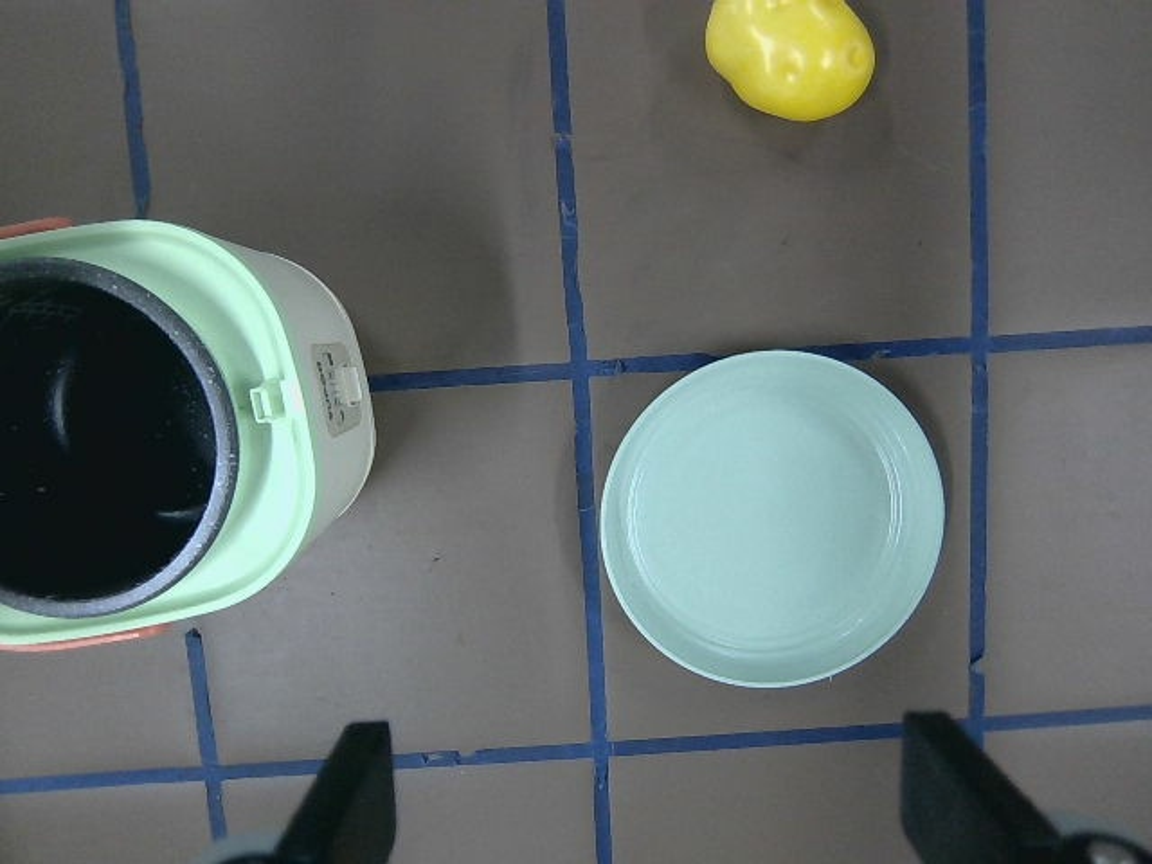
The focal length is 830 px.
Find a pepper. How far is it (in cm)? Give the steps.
Location: (791, 51)
Edge pixels: (710, 61), (875, 61)
Size in pixels = 875 - 710 = 165 px
Physical size ≈ 8.7 cm
Distance = focal length × physical size / size in pixels = 830 × 8.7 / 165 = 43.8 cm
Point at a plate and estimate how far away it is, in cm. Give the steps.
Location: (774, 513)
Edge pixels: (600, 520), (945, 520)
Size in pixels = 945 - 600 = 345 px
Physical size ≈ 20.5 cm
Distance = focal length × physical size / size in pixels = 830 × 20.5 / 345 = 49.3 cm
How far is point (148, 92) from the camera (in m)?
0.475
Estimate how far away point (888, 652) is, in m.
0.522
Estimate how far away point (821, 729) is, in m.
0.528
